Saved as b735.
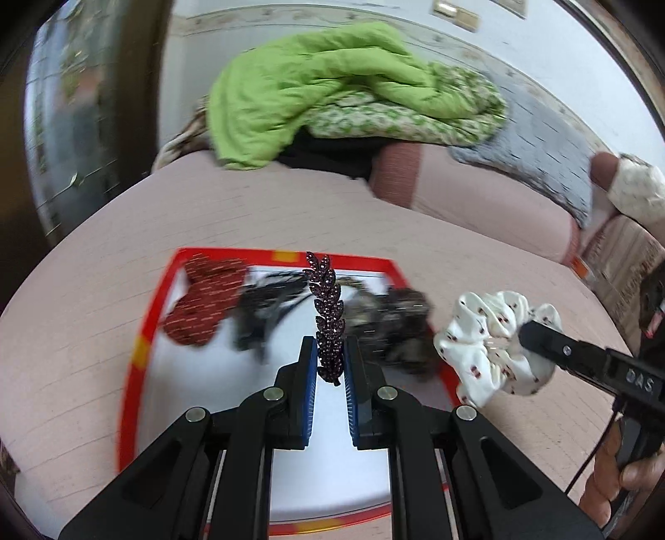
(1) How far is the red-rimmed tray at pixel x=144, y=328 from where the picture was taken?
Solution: 166 mm
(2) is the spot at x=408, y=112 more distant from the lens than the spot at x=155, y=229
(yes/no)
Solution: yes
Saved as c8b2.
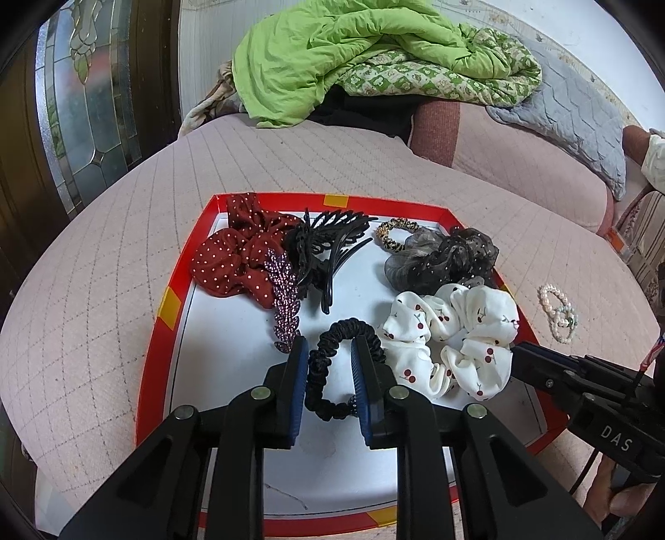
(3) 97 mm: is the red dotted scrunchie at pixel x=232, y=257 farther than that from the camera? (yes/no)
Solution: yes
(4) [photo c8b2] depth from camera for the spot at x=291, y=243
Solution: 174 mm
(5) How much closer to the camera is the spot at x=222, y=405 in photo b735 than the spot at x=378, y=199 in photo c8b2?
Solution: 98 mm
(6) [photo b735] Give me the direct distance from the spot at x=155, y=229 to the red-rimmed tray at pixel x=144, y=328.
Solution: 224 mm
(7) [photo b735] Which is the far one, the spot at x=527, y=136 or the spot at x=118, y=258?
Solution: the spot at x=527, y=136
